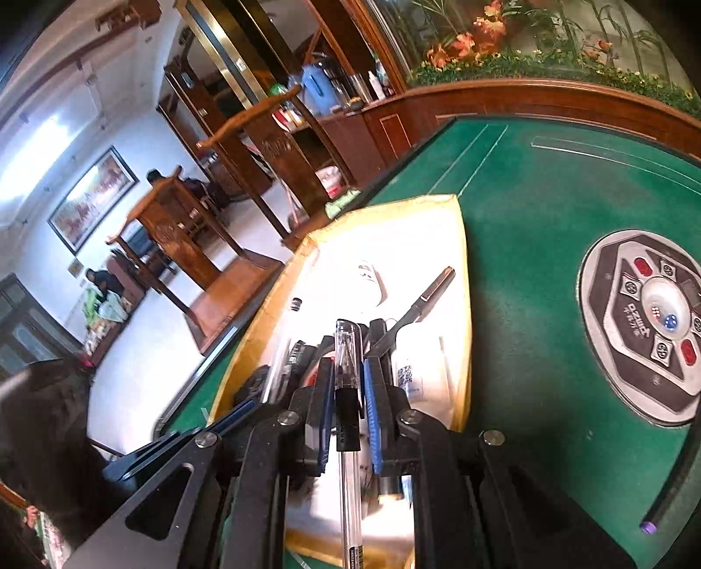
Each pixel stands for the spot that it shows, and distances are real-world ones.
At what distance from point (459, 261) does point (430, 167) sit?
0.27m

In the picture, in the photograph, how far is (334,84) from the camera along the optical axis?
1247 mm

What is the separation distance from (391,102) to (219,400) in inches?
56.95

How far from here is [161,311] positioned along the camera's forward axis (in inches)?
105.26

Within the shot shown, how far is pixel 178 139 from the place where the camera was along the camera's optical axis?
345.4 cm

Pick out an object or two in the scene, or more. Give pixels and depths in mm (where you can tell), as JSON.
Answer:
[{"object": "green felt table", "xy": [526, 197], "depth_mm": 250}, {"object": "round control panel", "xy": [649, 324]}]

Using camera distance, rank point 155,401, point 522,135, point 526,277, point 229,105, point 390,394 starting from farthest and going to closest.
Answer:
point 229,105, point 155,401, point 522,135, point 526,277, point 390,394

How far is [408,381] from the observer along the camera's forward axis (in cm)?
15.1

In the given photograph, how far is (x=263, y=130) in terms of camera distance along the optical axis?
83.2cm

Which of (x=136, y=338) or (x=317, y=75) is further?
(x=136, y=338)

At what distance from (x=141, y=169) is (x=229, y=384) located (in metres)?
5.17

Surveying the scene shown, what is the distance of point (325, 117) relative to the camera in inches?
52.70

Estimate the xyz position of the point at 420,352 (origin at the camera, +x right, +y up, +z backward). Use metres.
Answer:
(0.045, -0.037, -0.165)

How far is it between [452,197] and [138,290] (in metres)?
4.70

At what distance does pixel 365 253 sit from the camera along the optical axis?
27.9cm

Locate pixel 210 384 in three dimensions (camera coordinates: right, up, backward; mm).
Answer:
(-168, -109, -281)

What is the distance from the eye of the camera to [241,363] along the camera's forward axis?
8.97 inches

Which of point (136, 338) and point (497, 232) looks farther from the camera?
point (136, 338)
